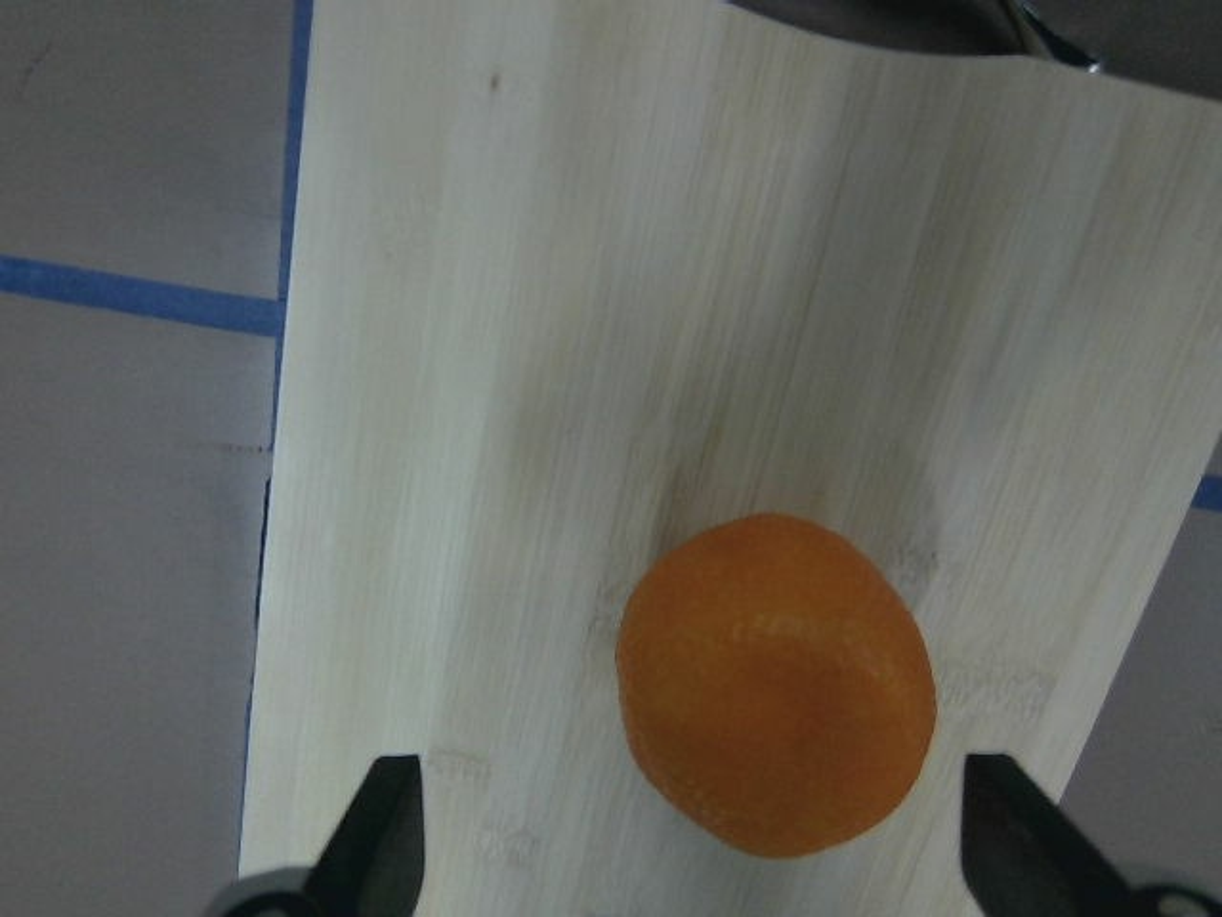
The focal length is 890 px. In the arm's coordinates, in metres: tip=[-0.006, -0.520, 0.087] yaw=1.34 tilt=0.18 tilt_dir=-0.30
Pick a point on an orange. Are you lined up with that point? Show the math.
Orange: pixel (778, 705)
Going straight down, the gripper lands at: (678, 711)
Error right in the picture ≈ 0.020 m
Error up in the picture ≈ 0.003 m
Picture right, in the arm's axes = (cos(yaw), sin(yaw)) = (cos(1.34), sin(1.34)) = (0.229, 0.973)
Picture up, in the arm's axes = (-sin(yaw), cos(yaw)) = (-0.973, 0.229)
Move = error right × picture right + error up × picture up = 0.020 × (0.229, 0.973) + 0.003 × (-0.973, 0.229) = (0.002, 0.020) m
New position = tip + move = (-0.006, -0.520) + (0.002, 0.020) = (-0.004, -0.500) m
Length of the move = √(0.002² + 0.020²) = 0.02010 m
Lined up (within 0.02 m)? 0.02010 ≥ 0.02, so no
